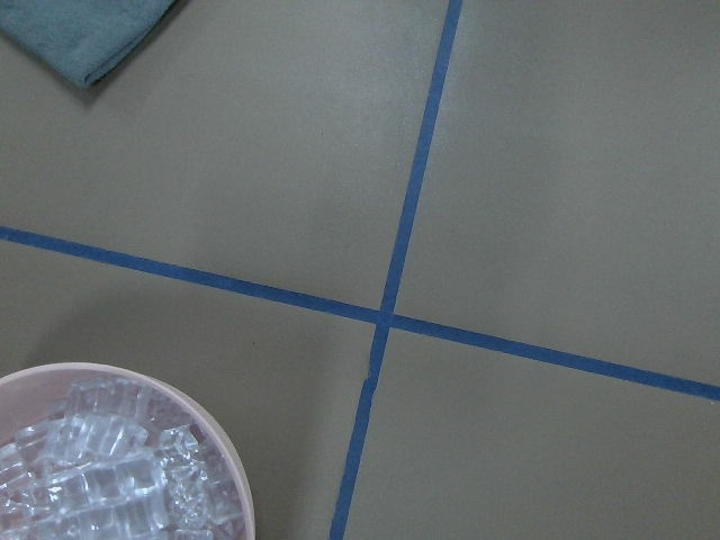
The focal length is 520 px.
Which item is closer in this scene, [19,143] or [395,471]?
[395,471]

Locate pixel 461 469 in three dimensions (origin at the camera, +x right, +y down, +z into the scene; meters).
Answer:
(0.071, 0.144, 0.370)

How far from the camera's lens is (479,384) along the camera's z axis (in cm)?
37.7

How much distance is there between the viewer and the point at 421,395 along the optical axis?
0.38 m

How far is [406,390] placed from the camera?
0.38 metres

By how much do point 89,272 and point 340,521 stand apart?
0.845 feet

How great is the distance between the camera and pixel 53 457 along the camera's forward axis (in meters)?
0.31

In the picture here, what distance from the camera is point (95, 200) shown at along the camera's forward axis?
0.39 metres

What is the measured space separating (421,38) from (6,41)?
0.33m

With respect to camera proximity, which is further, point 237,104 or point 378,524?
point 237,104

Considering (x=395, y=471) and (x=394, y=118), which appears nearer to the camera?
(x=395, y=471)

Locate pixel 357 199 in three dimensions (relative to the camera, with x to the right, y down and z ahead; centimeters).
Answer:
(-0.3, -5.2, 39.1)

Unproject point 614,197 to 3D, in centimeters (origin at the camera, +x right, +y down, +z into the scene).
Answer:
(19.0, -5.3, 39.0)

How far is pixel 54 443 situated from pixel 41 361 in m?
0.09

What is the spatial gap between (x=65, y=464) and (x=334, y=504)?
0.577ft

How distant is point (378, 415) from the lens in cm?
37.5

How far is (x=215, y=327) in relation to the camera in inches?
15.03

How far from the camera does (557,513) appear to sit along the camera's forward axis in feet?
1.20

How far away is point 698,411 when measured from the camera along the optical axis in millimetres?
373

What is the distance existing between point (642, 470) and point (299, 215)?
0.31 metres

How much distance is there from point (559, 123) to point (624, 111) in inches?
2.01
